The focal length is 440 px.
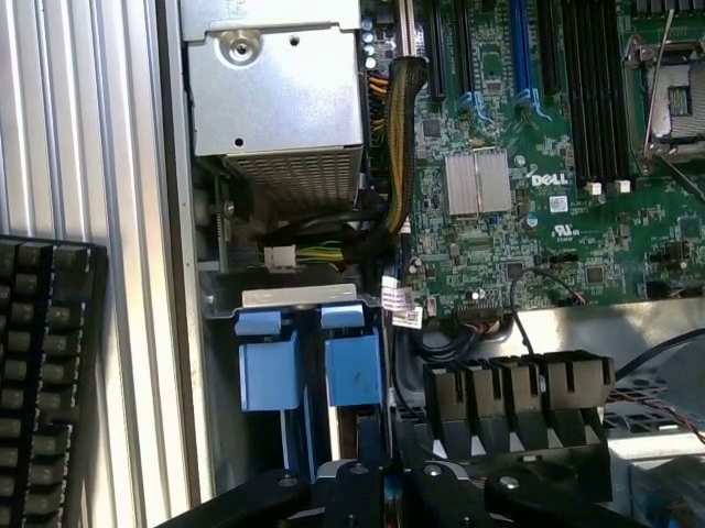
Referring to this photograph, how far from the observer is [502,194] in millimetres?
296

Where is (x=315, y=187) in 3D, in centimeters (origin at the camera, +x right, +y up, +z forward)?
(-1.9, 4.3, 22.8)

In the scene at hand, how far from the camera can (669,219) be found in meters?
0.31

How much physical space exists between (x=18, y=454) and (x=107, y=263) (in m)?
0.14

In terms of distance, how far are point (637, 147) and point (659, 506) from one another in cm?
23.3

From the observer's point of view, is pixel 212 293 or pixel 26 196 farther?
pixel 26 196

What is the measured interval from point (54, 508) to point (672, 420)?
388 mm

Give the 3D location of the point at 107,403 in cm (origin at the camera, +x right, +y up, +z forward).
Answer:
(-18.2, -10.0, 32.0)

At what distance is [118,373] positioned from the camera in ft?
1.05

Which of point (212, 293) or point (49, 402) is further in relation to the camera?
point (49, 402)

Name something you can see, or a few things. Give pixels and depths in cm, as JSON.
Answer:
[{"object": "black keyboard", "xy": [44, 374], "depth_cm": 28.2}]

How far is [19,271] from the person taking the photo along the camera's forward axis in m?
0.29

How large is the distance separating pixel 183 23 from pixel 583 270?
0.29 m

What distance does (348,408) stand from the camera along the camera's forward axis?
0.17m

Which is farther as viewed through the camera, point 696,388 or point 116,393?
point 116,393

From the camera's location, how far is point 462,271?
30.3 centimetres

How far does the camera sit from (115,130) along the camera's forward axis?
324mm

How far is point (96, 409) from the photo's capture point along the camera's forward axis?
12.56 inches
